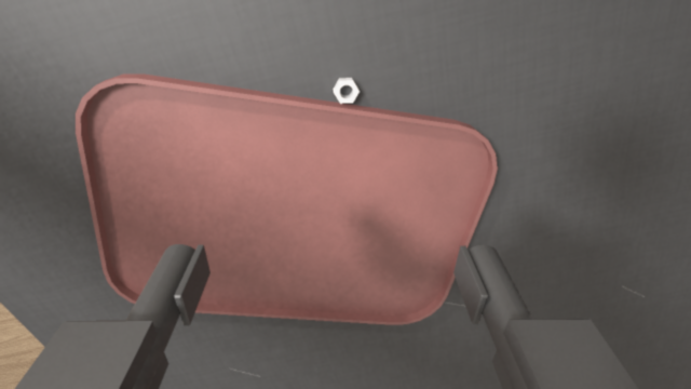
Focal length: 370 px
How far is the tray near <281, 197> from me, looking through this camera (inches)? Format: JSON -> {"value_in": 10.1}
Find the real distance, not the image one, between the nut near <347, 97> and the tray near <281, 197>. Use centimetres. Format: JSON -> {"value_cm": 8.1}
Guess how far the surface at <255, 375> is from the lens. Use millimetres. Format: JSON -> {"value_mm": 355}
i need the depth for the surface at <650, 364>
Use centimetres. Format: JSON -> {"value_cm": 39.1}
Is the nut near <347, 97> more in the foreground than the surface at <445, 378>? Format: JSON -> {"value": true}
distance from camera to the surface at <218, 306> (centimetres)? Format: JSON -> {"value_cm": 30.1}
